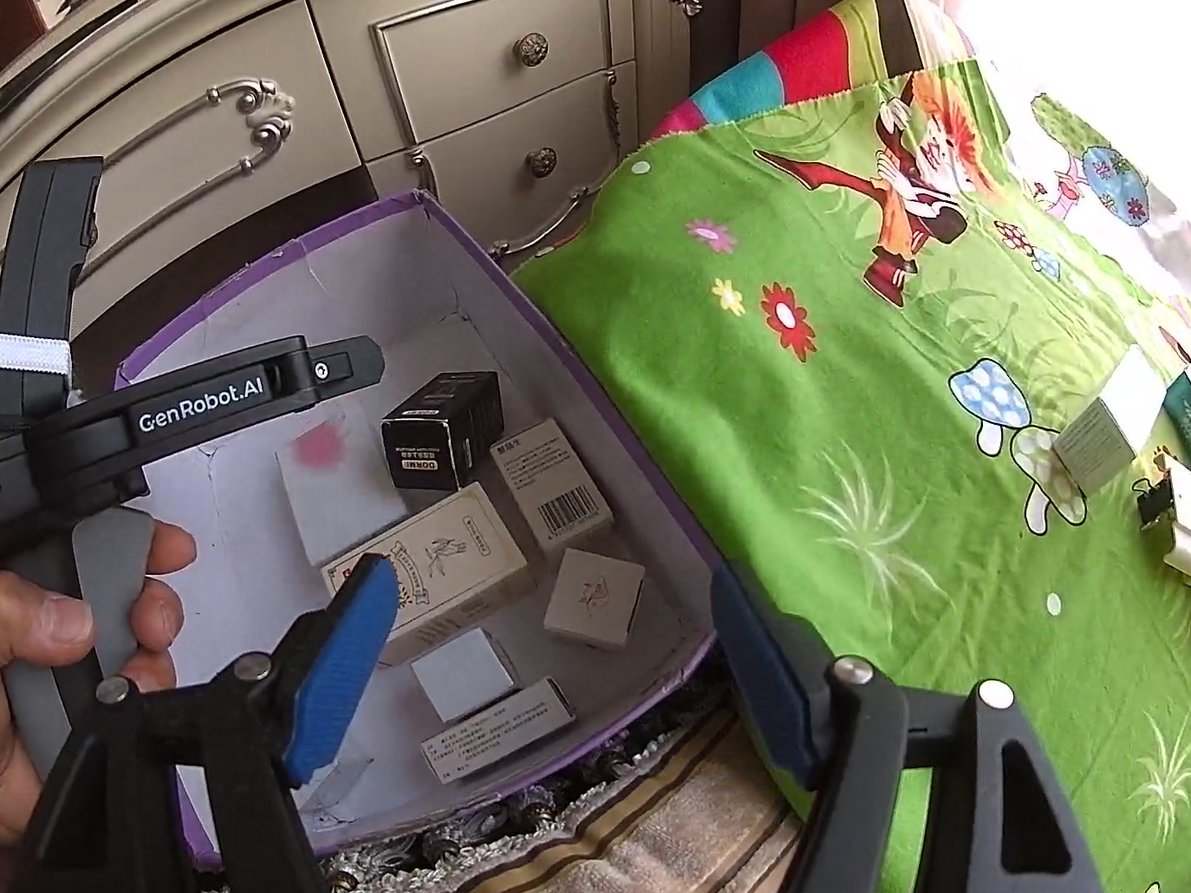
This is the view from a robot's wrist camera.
Q1. Suppose scene points in front of the lens get negative z values. Which object's z is the minimum of the two, the white cube at pixel (461, 674) or the dresser?
A. the dresser
B. the white cube
A1. A

Q2. After exchanging the positions of the dresser and the white cube at pixel (461, 674), would the camera see the white cube at pixel (461, 674) as the nearer of the two?
A. yes
B. no
A2. B

